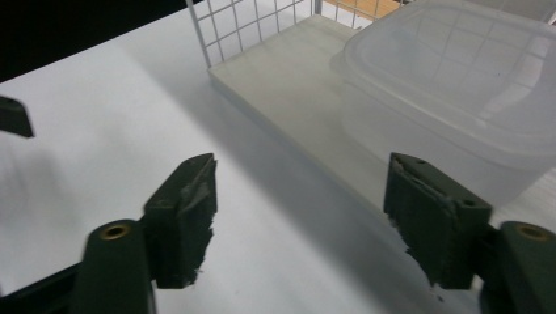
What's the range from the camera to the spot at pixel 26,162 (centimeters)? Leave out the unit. 24.7
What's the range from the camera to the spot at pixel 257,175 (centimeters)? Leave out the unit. 21.8
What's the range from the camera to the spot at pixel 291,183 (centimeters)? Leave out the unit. 21.1
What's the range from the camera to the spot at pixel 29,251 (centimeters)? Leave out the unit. 19.7
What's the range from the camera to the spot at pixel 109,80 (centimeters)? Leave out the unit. 31.1
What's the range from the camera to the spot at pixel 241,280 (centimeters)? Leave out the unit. 17.4
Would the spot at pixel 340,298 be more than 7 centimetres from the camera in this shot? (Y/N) Y
